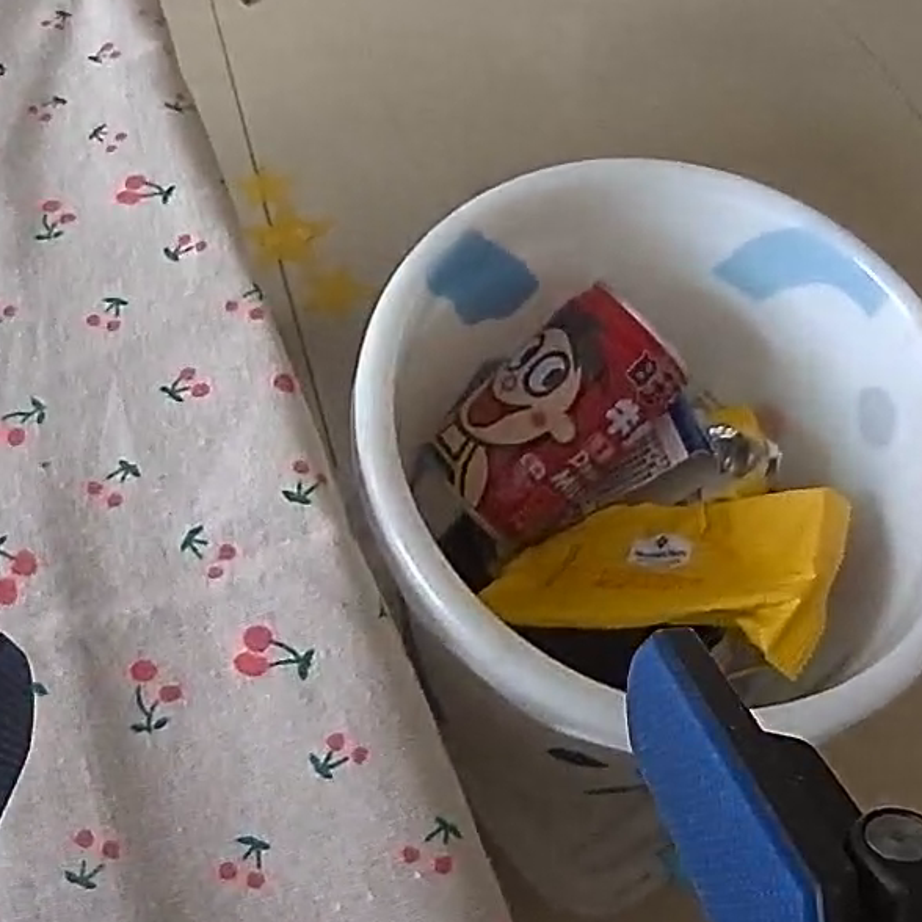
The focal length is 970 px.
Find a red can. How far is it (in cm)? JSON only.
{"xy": [548, 417], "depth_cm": 30.8}
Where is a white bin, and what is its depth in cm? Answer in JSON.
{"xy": [775, 304], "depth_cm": 31.3}
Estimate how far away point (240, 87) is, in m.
0.783
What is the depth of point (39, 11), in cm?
34.9
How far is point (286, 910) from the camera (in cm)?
18.5
